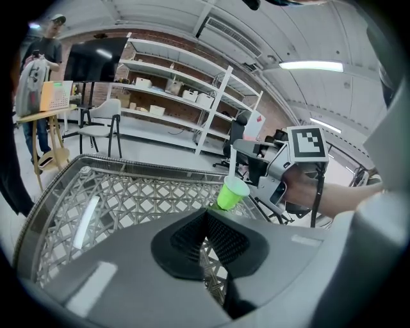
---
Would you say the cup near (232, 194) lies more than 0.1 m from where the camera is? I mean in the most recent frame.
yes
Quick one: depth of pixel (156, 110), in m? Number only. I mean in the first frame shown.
1.54
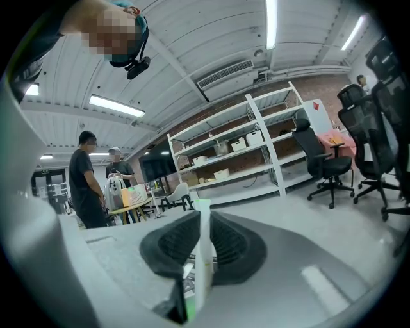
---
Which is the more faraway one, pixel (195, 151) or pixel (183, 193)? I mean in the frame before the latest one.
pixel (195, 151)
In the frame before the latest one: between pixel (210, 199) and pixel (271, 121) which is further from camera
pixel (271, 121)
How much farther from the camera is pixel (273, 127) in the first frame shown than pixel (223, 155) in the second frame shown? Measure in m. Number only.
1.58
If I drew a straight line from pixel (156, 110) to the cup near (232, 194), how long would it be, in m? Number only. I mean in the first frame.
1.91
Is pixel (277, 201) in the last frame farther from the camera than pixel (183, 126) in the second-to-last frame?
no
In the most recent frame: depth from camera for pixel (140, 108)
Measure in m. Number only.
2.06
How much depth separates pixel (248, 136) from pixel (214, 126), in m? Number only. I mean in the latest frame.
0.83
